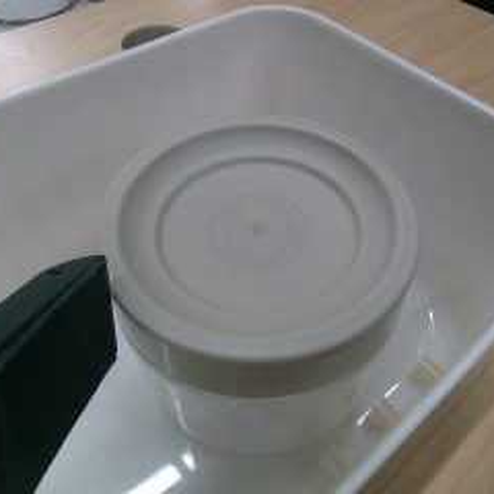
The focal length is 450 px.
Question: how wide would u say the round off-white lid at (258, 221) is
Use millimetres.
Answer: about 73mm

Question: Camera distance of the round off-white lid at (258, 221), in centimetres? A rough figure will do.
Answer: about 12cm

